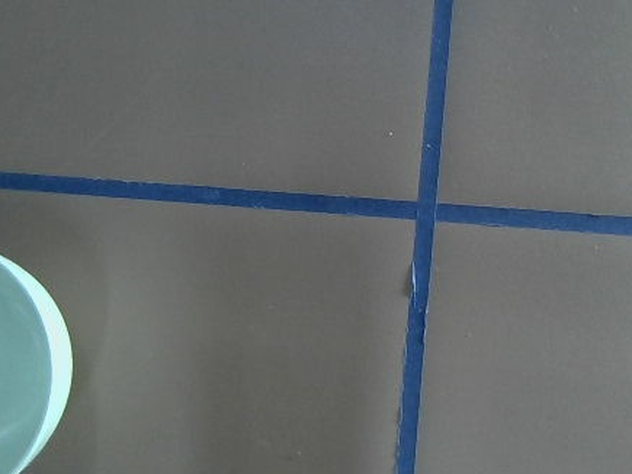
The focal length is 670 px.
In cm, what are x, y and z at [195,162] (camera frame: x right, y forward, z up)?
(-6.8, 38.5, 4.2)

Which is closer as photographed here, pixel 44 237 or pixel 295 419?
pixel 295 419

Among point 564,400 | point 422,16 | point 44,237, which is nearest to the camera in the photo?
point 564,400

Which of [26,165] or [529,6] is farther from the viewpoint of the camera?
[26,165]

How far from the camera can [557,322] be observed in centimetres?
34.8

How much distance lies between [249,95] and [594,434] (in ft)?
0.858

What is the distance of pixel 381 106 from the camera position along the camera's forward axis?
370mm

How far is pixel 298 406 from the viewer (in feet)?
1.203

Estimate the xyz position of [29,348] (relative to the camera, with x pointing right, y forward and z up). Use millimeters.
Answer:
(-158, 385, -62)

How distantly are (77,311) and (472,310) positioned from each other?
22.2 cm

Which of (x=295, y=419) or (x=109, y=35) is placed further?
(x=109, y=35)

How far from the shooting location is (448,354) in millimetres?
356

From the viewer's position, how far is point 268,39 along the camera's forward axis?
38.3 cm

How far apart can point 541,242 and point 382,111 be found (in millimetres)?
112

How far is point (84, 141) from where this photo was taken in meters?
0.397

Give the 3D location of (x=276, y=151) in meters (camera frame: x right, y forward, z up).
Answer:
(-0.022, 0.378, 0.048)

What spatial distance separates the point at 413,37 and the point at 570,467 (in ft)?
0.805

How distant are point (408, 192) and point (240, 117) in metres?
0.105

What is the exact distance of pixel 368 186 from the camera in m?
0.369

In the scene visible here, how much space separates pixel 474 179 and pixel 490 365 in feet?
0.328

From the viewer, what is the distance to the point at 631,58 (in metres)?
0.351

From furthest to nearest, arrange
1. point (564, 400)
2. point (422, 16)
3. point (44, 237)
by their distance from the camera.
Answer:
1. point (44, 237)
2. point (422, 16)
3. point (564, 400)

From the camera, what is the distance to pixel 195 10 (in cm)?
39.1
